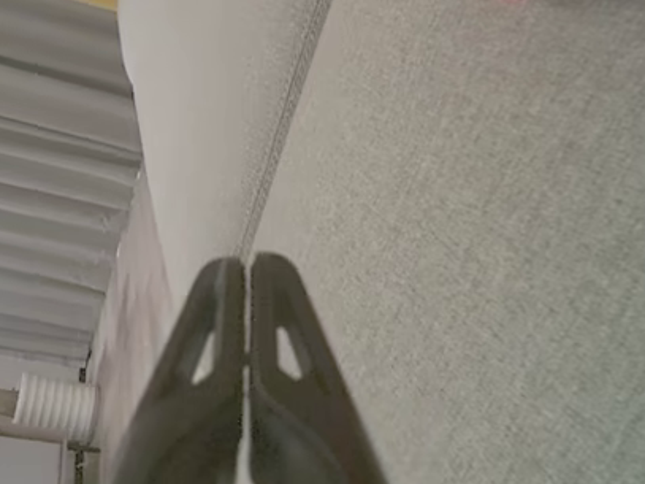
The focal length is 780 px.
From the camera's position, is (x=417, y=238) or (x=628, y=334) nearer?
(x=628, y=334)

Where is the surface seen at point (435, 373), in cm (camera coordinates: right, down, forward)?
(3.1, 3.6, 22.2)

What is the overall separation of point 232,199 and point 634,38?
1.555 feet

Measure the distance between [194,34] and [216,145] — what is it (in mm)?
197

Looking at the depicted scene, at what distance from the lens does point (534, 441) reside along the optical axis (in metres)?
0.183

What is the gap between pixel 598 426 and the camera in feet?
0.551

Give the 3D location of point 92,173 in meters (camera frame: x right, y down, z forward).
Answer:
(-1.156, -0.343, 3.830)

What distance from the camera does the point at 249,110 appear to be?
0.616m

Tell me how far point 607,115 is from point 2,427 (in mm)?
3361

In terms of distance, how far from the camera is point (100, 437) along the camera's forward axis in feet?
10.914

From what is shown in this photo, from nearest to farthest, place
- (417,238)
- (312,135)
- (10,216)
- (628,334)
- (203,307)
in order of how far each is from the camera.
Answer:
(203,307) → (628,334) → (417,238) → (312,135) → (10,216)

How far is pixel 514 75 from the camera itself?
0.712 ft

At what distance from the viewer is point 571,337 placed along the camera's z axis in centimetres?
17.9

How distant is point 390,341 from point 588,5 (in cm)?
11.1

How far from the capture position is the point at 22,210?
150.46 inches

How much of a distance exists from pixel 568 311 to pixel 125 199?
3.899m

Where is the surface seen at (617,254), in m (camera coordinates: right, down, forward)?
(0.062, 0.003, 0.172)

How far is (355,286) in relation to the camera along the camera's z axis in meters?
0.277

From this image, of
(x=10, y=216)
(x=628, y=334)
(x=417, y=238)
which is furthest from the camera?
(x=10, y=216)

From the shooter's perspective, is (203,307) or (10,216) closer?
(203,307)

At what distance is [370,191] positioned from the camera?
0.282 meters

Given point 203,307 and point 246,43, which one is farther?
point 246,43

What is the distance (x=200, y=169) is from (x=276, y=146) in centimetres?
11.3
